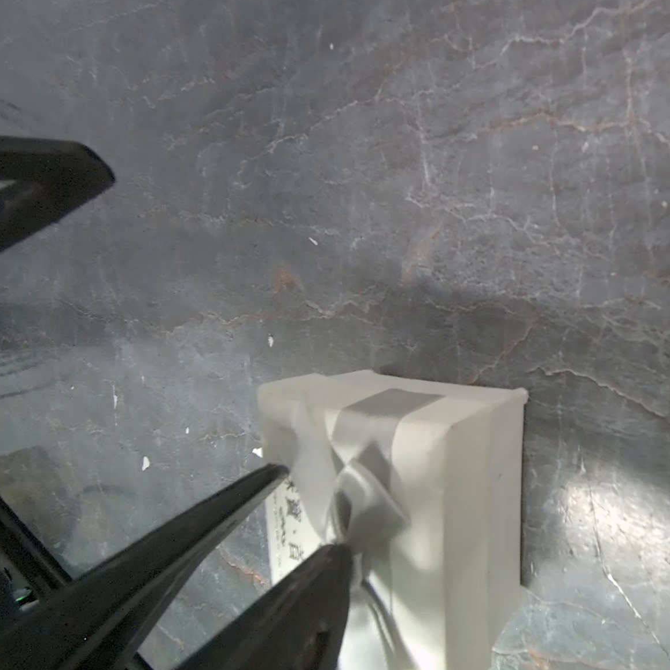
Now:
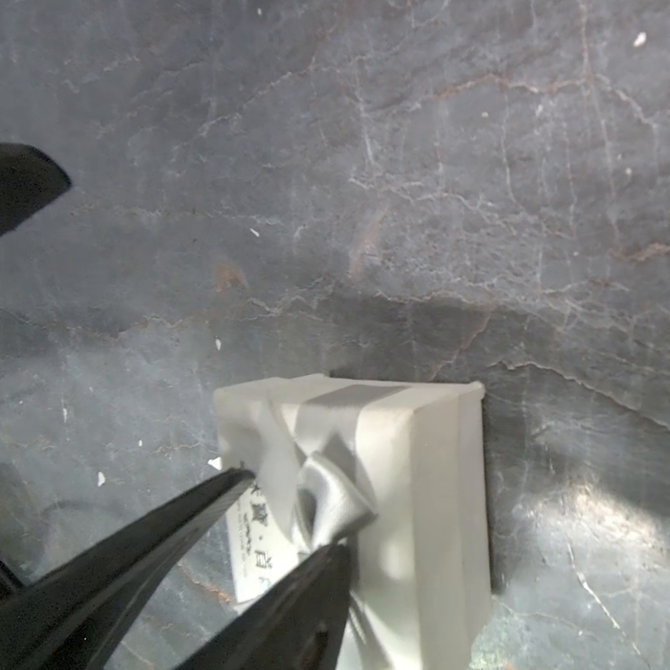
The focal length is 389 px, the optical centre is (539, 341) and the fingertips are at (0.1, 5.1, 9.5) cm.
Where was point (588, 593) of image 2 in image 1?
[612, 584]
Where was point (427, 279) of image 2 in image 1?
[474, 290]
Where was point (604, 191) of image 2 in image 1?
[641, 220]
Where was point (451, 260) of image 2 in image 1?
[497, 274]
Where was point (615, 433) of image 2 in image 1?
[644, 437]
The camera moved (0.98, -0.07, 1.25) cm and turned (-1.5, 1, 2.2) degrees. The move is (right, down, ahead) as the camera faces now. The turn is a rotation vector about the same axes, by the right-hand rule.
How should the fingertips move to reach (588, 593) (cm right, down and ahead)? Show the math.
Match in image 1: (612, 584)
Lens distortion: small
With the camera's turn undone = (612, 584) rotated by (1.5, -1, -2.2) degrees = (613, 567)
Shift in y = 567 - 593 = -26 px
Pixels from centre = 567 - 341 = 226 px
Depth = (focal length · move down - pixels from centre · move ahead) / shift = (389 · (-0.07) - 226 · 1.25) / (-26) = (-27.23 - 282.5) / (-26) = -309.73 / (-26) = 11.9 cm
Right of the camera ≈ 1.5 cm
Down from the camera ≈ 7.2 cm
Offset = (right, down, depth) - fingertips = (1.5, 7.2, 11.9) - (0.1, 5.1, 9.5) = (1.4, 2.1, 2.4) cm
Is that point where the fingertips would close? no
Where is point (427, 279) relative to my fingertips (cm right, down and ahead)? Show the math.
Match in image 1: (474, 290)
Lens distortion: small
With the camera's turn undone = (474, 290) rotated by (1.5, -1, -2.2) degrees = (465, 282)
Shift in x = 465 - 427 = 38 px
Pixels from centre = 465 - 539 = -74 px
Depth = (focal length · move right - pixels from centre · move ahead) / shift = (389 · 0.98 - (-74) · 1.25) / 38 = (381.22 - (-92.5)) / 38 = 473.72 / 38 = 12.5 cm
Right of the camera = (x - centre x) · depth / focal length = (427 - 539) · 12.5 / 389 = -3.6 cm
Down from the camera = (y - centre y) · depth / focal length = (279 - 341) · 12.5 / 389 = -2.0 cm
Offset = (right, down, depth) - fingertips = (-3.6, -2.0, 12.5) - (0.1, 5.1, 9.5) = (-3.7, -7.1, 3.0) cm
Is that point where the fingertips would close? no
